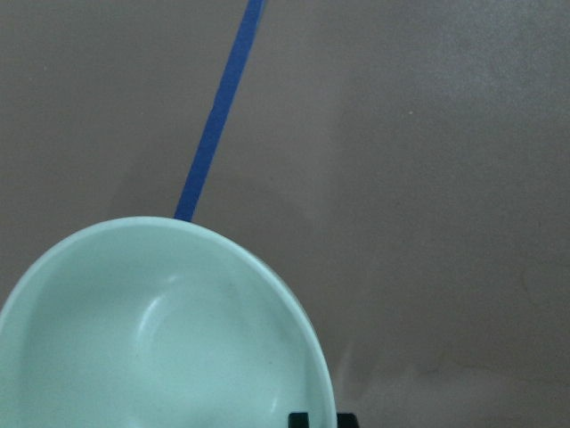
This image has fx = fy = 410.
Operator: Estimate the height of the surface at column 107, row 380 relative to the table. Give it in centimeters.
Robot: 2.7
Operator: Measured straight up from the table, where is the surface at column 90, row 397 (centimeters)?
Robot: 3.1
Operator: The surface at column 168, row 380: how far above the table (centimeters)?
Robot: 1.6
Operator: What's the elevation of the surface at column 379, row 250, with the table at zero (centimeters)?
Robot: 0.0
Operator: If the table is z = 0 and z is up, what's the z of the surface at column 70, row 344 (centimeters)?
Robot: 3.6
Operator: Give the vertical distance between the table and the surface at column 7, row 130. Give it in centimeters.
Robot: 0.0
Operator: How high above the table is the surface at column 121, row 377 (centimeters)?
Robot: 2.4
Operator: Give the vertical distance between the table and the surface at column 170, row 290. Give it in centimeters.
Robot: 1.8
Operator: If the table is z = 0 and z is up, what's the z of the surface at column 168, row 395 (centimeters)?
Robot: 1.6
